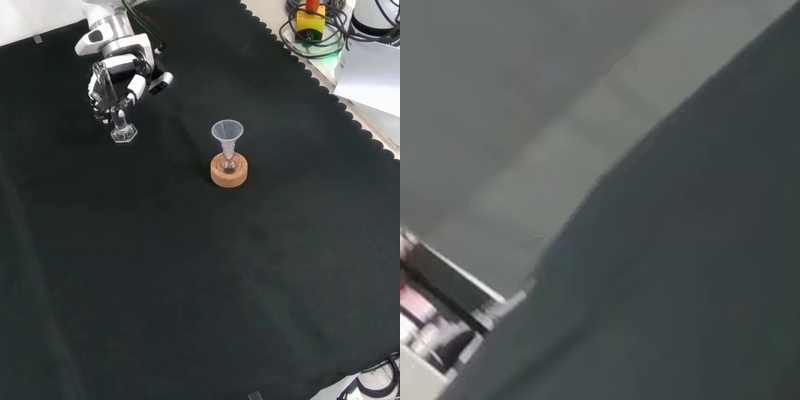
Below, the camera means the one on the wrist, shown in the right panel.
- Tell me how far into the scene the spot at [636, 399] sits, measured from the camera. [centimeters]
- 43.9 cm, roughly.
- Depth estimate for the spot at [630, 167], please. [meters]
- About 0.887 m from the camera.
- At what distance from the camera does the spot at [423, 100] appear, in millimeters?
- Roughly 2261 mm from the viewpoint.
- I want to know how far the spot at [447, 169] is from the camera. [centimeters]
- That's 236.9 cm.
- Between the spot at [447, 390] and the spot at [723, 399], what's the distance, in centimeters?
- Around 47.5 cm.
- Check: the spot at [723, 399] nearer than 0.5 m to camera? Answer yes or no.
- Yes.
